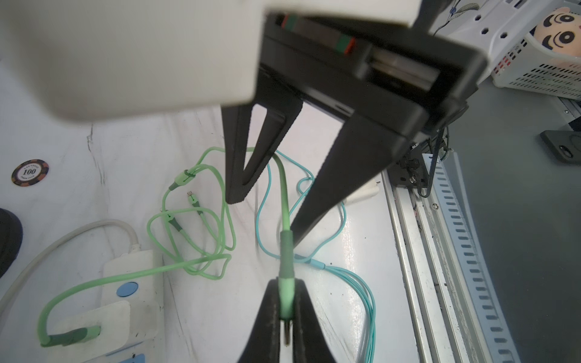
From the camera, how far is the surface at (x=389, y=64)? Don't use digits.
Seven centimetres.
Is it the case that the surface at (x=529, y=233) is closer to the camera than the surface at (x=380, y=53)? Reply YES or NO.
NO.
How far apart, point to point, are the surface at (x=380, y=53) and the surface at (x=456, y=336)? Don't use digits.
Thirty-six centimetres.
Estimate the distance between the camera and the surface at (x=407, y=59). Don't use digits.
Six centimetres.
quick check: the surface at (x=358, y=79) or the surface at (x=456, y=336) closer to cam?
The surface at (x=358, y=79).
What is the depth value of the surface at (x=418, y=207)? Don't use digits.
Thirty-four centimetres.
